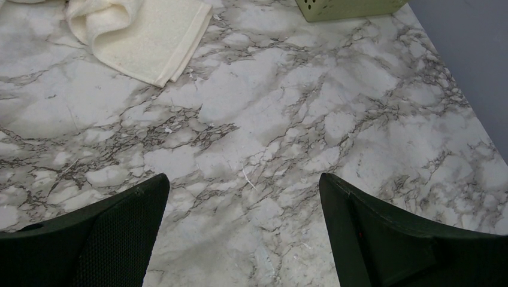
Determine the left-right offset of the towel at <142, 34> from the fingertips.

Probably 14.0 cm left.

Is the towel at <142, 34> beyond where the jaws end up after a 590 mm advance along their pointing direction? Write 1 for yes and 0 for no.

0

